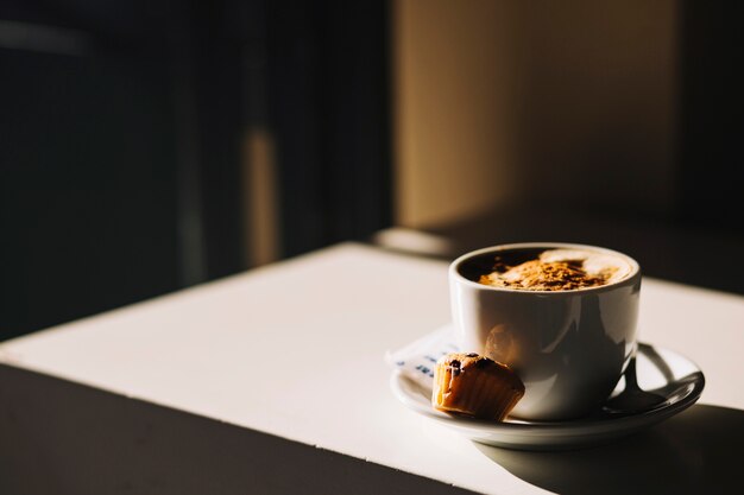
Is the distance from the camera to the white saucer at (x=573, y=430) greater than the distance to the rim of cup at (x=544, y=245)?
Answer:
no
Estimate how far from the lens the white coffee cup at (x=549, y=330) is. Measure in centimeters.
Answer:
64.6 centimeters
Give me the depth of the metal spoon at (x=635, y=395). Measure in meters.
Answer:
0.680 meters
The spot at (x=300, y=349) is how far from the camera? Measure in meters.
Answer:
0.835 meters
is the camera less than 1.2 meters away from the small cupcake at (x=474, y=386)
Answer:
yes
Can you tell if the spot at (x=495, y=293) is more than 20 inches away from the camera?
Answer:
yes
